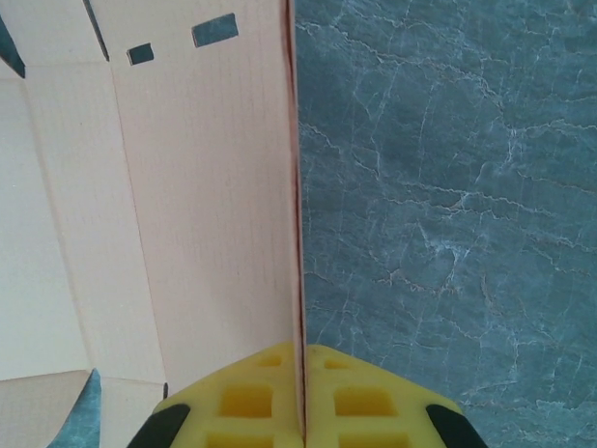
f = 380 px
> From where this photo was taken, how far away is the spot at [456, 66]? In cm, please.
19.7 cm
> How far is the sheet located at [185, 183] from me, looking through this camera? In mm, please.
172 mm
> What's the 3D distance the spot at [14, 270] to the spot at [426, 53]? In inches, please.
9.0 in
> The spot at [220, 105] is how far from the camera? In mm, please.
169 mm
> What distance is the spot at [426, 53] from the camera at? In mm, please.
195 mm
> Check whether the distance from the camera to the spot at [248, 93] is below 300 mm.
yes
